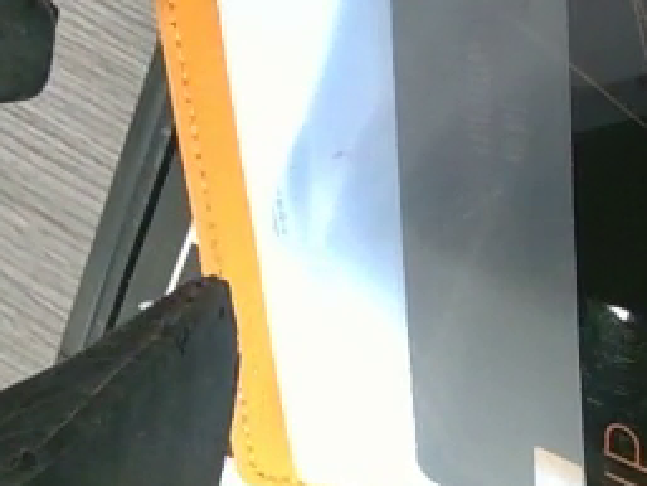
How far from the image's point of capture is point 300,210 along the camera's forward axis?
6.40 inches

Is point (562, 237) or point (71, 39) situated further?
point (71, 39)

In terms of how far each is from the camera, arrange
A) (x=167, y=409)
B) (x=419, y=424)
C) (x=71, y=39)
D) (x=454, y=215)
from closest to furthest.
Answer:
1. (x=167, y=409)
2. (x=454, y=215)
3. (x=419, y=424)
4. (x=71, y=39)

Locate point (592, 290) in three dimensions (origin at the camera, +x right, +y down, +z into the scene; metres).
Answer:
(0.034, 0.006, 0.133)

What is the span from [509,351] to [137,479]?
0.055m

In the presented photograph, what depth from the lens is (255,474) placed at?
0.195 metres

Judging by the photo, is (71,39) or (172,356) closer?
(172,356)

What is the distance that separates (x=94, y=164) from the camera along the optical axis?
21.8 centimetres

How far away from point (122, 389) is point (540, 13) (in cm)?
6.3

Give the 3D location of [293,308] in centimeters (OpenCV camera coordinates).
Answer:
(-0.4, 1.0, 17.2)

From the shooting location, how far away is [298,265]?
0.167m

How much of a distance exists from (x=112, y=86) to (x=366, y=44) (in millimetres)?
76

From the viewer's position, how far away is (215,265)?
0.178m

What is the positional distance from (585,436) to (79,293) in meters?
0.123

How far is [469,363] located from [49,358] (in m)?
0.121

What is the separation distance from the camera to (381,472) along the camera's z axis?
0.583 feet

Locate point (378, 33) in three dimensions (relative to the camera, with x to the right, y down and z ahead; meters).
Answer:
(0.008, -0.028, 0.145)

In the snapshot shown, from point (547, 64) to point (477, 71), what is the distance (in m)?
0.011

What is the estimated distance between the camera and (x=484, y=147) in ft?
0.452

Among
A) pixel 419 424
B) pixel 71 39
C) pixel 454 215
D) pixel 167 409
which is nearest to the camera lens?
pixel 167 409

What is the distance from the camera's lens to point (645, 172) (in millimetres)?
122

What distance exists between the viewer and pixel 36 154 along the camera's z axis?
223mm

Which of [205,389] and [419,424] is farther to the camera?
[419,424]
